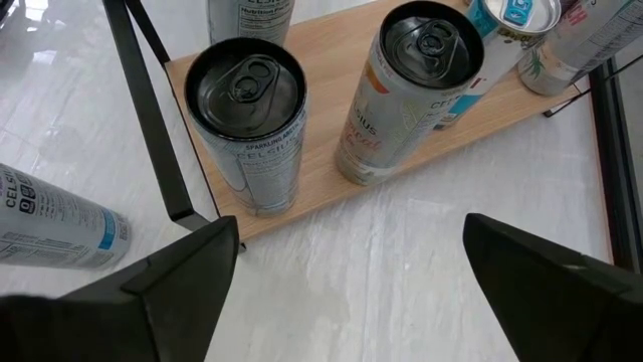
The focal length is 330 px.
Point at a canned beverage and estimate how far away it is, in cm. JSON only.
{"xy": [427, 49], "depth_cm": 16.7}
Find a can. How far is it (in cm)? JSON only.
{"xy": [61, 231], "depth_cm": 21.5}
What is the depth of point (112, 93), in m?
0.359
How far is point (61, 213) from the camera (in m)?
0.214
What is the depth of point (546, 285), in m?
0.075
